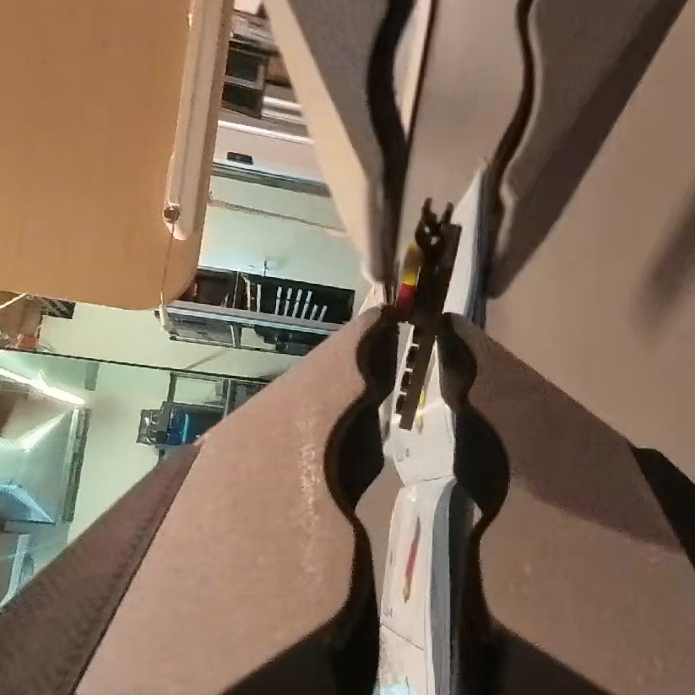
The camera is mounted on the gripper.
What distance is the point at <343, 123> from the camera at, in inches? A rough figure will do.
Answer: ~4in
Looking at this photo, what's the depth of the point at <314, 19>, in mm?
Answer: ~106mm
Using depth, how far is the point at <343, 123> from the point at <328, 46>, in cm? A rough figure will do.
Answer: ~1cm
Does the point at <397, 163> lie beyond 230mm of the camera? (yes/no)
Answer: No
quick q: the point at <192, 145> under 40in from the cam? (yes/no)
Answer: Yes
